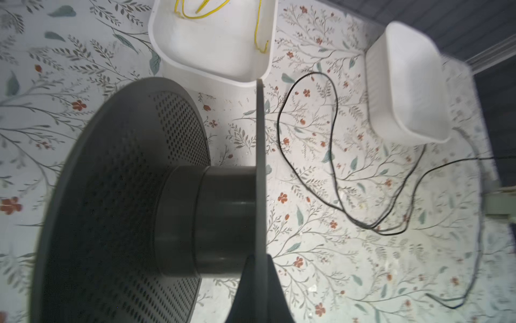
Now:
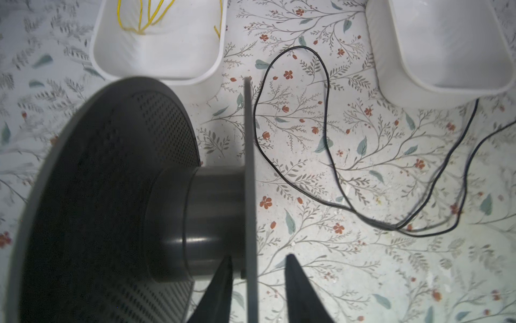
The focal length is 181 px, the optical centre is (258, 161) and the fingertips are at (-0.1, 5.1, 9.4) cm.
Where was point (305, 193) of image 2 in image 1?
[313, 193]
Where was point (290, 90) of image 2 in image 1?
[307, 106]
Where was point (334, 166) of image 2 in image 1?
[334, 175]
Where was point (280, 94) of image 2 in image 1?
[299, 108]
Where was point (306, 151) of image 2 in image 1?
[315, 160]
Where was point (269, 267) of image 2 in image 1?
[282, 251]
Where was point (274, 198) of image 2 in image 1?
[289, 195]
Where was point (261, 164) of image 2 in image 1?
[281, 165]
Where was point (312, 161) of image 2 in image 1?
[319, 169]
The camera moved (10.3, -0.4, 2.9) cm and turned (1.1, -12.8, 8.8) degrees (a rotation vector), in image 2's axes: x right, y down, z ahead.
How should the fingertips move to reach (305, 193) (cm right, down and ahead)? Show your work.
In image 1: (313, 193)
Lens distortion: small
Without the rotation = (313, 193) rotated by (-1.1, 12.8, -8.8) degrees = (367, 187)
Shift in x = 367 - 305 = 62 px
Pixels from centre = 367 - 258 = 109 px
Depth = (focal length * move right - pixels from centre * move ahead) / shift = (181 * 10.3 - 109 * 2.9) / 62 = (1864.3 - 316.1) / 62 = 1548.2 / 62 = 25.0 cm
Right of the camera ~ 6.6 cm
Down from the camera ~ 4.0 cm
From the fingertips = (right, down, depth) - fingertips = (6.6, 4.0, 25.0) - (-0.1, 5.1, 9.4) = (6.7, -1.1, 15.6) cm
Is that point where the fingertips would close? no
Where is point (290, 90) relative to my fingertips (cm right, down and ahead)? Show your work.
In image 1: (307, 106)
Lens distortion: small
Without the rotation = (307, 106) rotated by (-1.1, 12.8, -8.8) degrees = (343, 95)
Shift in x = 343 - 290 = 53 px
Pixels from centre = 343 - 258 = 85 px
Depth = (focal length * move right - pixels from centre * move ahead) / shift = (181 * 10.3 - 85 * 2.9) / 53 = (1864.3 - 246.5) / 53 = 1617.8 / 53 = 30.5 cm
Right of the camera ~ 5.3 cm
Down from the camera ~ -11.2 cm
From the fingertips = (right, down, depth) - fingertips = (5.3, -11.2, 30.5) - (-0.1, 5.1, 9.4) = (5.4, -16.3, 21.1) cm
Is that point where the fingertips would close? no
